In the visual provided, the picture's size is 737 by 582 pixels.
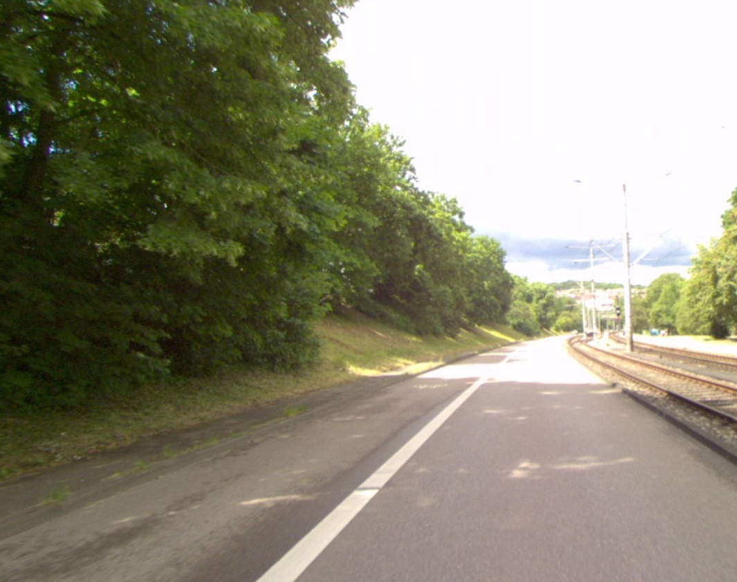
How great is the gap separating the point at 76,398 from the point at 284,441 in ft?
10.2

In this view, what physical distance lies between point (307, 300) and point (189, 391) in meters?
6.26

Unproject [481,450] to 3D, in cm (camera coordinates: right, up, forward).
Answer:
(164, -228, 878)

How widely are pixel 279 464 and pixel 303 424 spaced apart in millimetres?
3522

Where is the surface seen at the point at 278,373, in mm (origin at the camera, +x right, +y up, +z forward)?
(-2347, -2434, 19514)

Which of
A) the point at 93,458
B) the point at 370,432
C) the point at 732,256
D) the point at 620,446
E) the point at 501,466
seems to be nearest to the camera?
the point at 501,466

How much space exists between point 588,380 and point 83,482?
14632 millimetres

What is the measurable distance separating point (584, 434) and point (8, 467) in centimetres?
764

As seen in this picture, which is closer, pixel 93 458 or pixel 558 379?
pixel 93 458

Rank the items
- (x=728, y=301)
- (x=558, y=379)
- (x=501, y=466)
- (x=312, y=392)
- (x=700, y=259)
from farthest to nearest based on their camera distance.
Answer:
(x=700, y=259), (x=728, y=301), (x=558, y=379), (x=312, y=392), (x=501, y=466)

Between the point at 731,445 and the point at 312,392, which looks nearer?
the point at 731,445

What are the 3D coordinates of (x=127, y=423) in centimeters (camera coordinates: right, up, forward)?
(-389, -231, 1205)

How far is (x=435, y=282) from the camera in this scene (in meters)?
58.7

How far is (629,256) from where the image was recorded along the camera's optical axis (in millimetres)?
36728

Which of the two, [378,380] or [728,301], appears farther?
[728,301]

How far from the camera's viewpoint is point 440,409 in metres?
13.9

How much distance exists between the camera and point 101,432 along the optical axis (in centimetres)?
1123

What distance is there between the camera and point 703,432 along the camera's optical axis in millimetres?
8639

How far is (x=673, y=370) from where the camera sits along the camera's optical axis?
2113 centimetres

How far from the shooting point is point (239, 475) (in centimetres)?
844

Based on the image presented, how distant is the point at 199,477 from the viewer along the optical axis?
855cm

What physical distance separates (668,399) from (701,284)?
135 ft

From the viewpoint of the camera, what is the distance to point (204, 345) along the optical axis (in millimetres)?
14912
